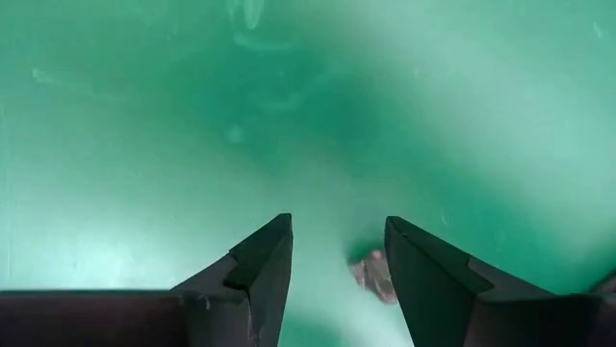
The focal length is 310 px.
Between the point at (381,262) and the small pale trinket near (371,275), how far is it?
0.9 cm

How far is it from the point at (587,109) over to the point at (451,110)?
Close to 5.1 cm.

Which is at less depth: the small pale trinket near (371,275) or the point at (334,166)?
The nearer one is the point at (334,166).

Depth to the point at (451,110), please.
About 11.1 cm.

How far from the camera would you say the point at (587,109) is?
Looks like 11.3 cm.

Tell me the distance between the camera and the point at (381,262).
The point at (381,262) sits about 14.4 cm away.

